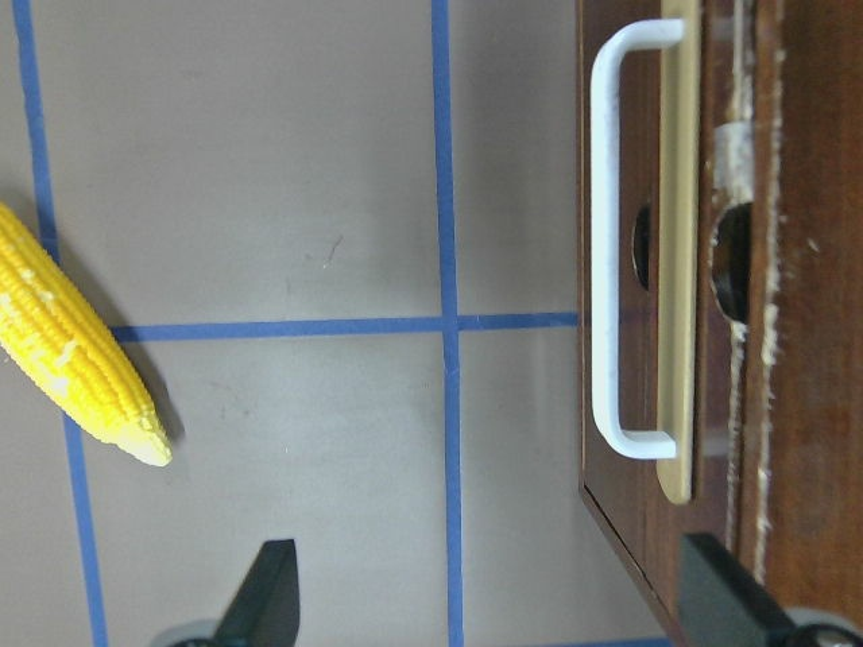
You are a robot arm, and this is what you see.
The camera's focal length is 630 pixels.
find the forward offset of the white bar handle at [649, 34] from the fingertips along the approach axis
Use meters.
0.084 meters
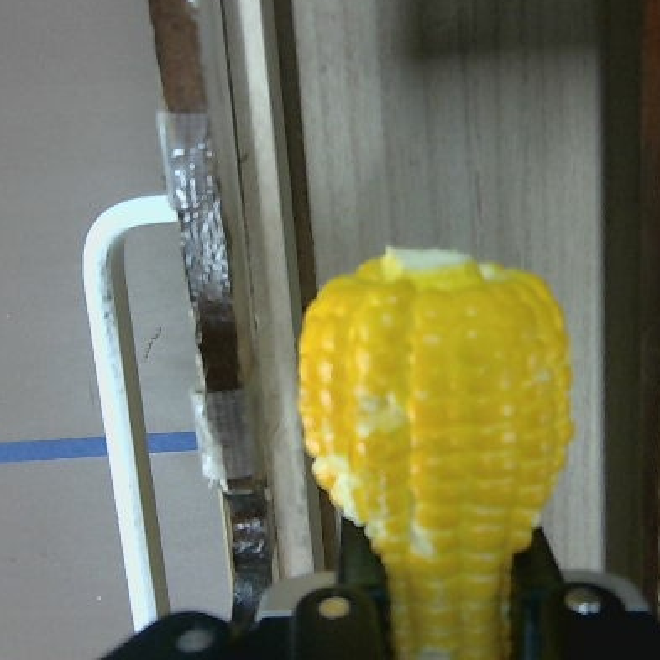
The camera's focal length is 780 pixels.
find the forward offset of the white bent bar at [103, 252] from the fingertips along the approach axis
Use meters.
0.051 meters
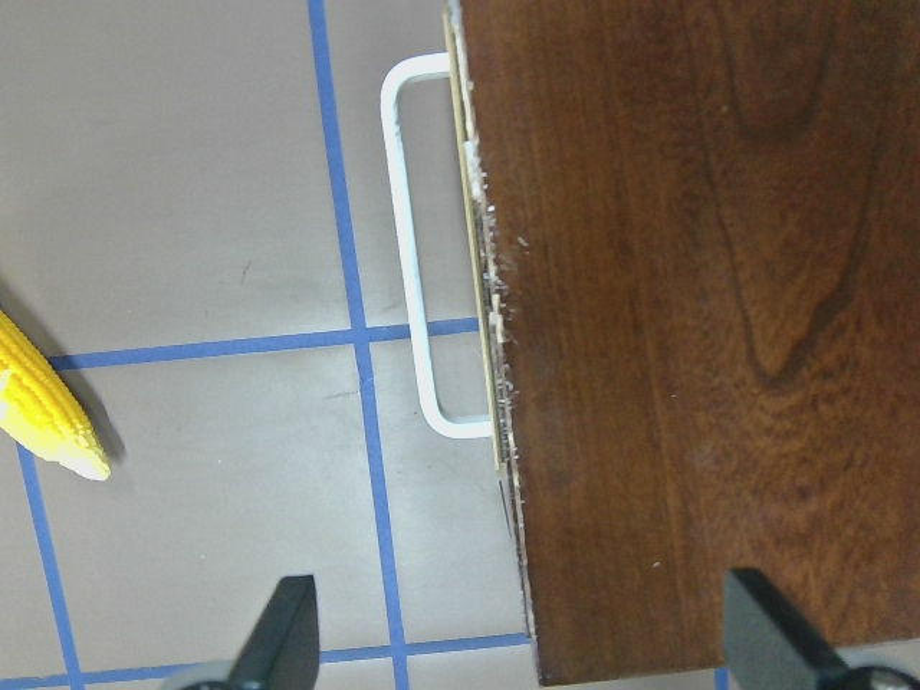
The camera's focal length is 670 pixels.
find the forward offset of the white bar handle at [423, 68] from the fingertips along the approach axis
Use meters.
0.147 meters
